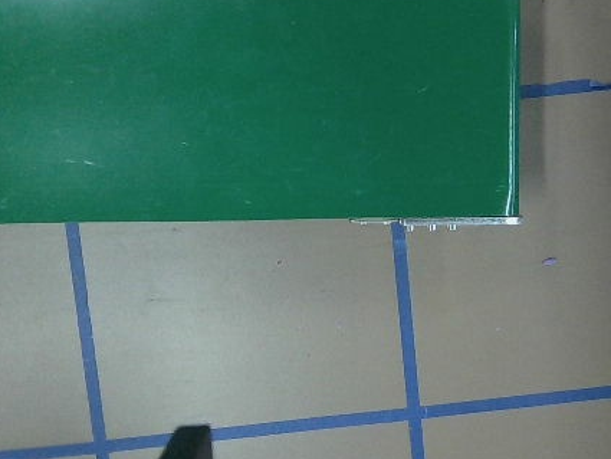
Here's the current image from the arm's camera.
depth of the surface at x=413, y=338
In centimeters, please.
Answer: Somewhere near 52.1 cm.
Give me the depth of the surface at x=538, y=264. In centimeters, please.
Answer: 50.5 cm from the camera.
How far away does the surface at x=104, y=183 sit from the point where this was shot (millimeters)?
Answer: That's 451 mm.
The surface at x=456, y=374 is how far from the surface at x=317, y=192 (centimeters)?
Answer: About 19.7 cm, straight-line.
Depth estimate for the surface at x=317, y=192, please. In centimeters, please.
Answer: That's 43.9 cm.
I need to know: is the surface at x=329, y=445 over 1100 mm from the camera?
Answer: No
